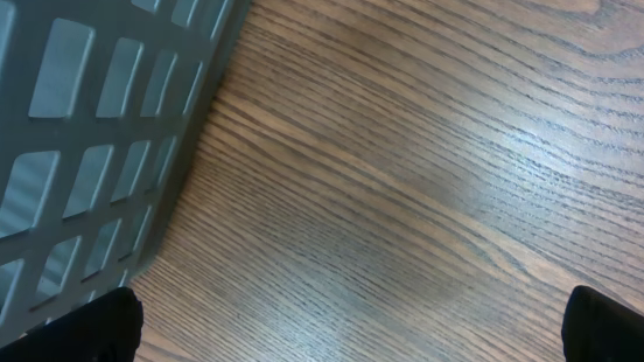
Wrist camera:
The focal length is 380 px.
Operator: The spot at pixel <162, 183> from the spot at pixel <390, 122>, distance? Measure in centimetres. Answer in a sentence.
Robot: It comes to 13.1 cm.
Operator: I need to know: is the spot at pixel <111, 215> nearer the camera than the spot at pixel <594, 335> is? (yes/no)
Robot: No
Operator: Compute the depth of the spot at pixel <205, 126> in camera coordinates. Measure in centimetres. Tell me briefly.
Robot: 23.1 cm or so.
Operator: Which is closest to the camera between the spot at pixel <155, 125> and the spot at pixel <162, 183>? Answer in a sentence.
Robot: The spot at pixel <155, 125> is closer to the camera.
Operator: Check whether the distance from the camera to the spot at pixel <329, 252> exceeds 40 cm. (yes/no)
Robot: No
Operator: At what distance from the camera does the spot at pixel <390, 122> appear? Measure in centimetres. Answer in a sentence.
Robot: The spot at pixel <390, 122> sits about 20.5 cm away.
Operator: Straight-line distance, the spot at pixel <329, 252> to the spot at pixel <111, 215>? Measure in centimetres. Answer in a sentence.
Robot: I'd say 11.3 cm.
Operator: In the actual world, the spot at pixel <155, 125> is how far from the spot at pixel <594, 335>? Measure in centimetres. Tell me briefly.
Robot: About 18.2 cm apart.
